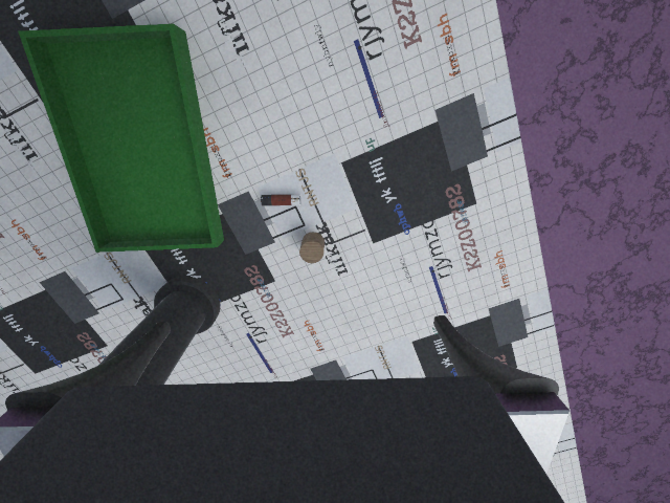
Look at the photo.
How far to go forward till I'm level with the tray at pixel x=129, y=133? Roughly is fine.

31 cm

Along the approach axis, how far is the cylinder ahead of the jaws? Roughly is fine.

27 cm

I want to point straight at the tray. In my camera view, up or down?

up

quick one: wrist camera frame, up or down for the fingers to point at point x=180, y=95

up

